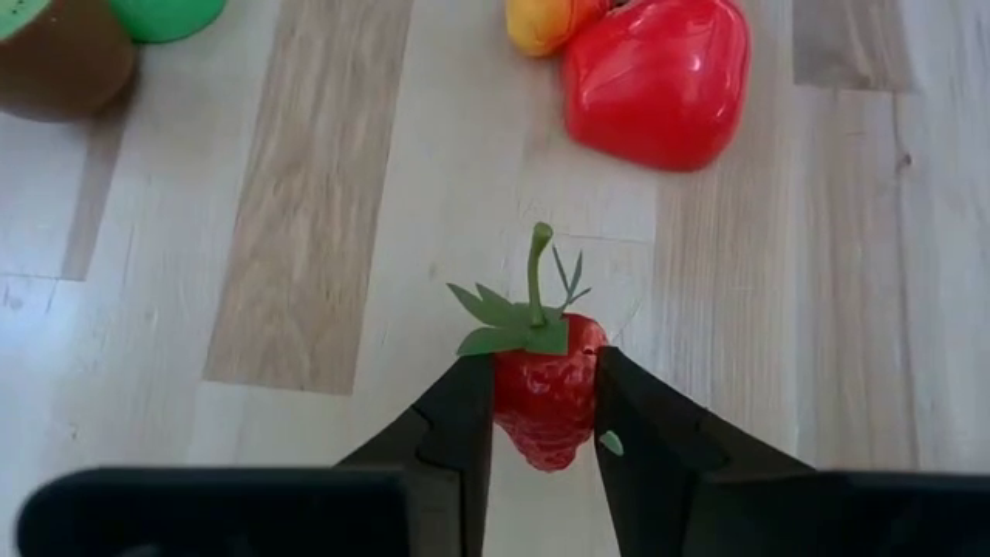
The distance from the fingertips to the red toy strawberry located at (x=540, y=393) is 11mm.
